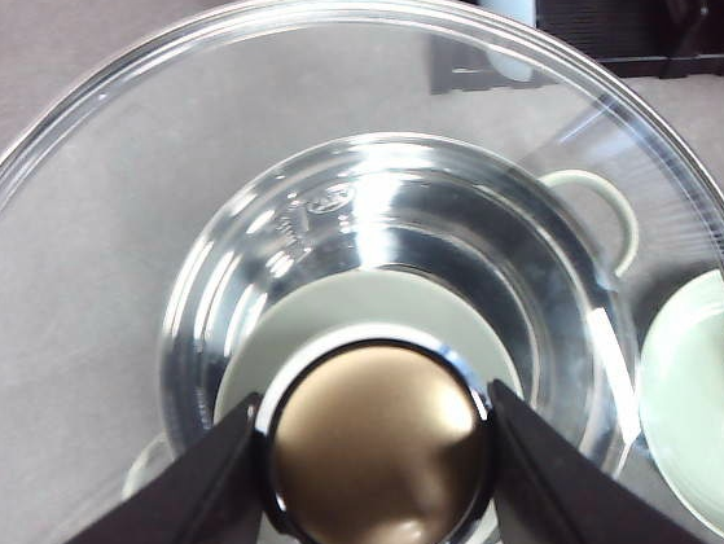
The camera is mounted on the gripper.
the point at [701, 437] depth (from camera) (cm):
42.1
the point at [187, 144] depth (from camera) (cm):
47.8
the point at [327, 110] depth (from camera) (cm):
47.8
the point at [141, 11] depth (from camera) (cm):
50.5
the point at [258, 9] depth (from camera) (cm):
16.5
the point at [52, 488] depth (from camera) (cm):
41.7
